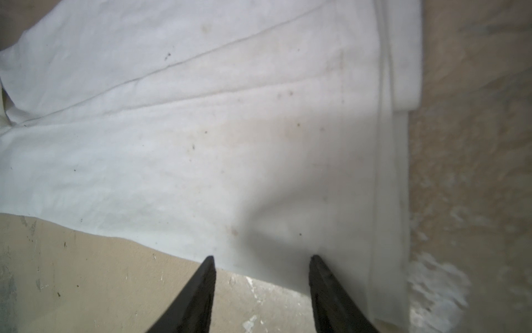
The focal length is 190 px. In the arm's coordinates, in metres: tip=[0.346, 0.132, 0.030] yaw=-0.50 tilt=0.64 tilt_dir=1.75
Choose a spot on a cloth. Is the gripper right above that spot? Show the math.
Cloth: at (204, 132)
Going straight down, the gripper lands at: (270, 260)
Offset right in the picture ≈ -0.042 m
Offset up in the picture ≈ 0.071 m
Picture right, in the arm's axes = (cos(yaw), sin(yaw)) = (cos(-0.50), sin(-0.50)) = (0.878, -0.479)
Picture up, in the arm's axes = (-sin(yaw), cos(yaw)) = (0.479, 0.878)
Move = offset right · picture right + offset up · picture up = -0.042 · (0.878, -0.479) + 0.071 · (0.479, 0.878) = (-0.003, 0.082) m
Goal = tip + move = (0.346, 0.132) + (-0.003, 0.082) = (0.343, 0.214) m
Length of the move = √((-0.003)² + 0.082²) = 0.082 m
Lined up (within 0.02 m)? 0.082 ≥ 0.02, so no
